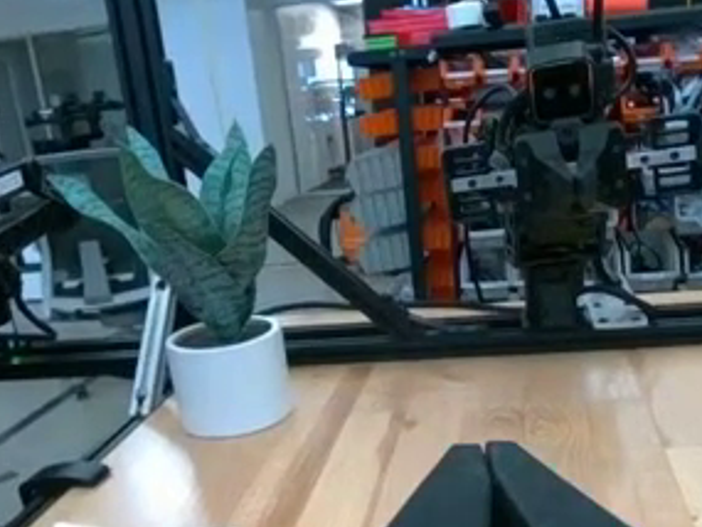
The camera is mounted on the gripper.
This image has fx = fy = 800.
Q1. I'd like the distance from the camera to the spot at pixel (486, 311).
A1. From the look of it, the spot at pixel (486, 311) is 78.6 centimeters from the camera.

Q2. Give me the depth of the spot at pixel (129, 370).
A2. The camera sees the spot at pixel (129, 370) at a depth of 77.9 centimeters.

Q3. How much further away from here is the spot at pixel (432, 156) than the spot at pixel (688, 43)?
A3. Relative to the camera, the spot at pixel (432, 156) is deeper than the spot at pixel (688, 43) by 52.2 centimeters.

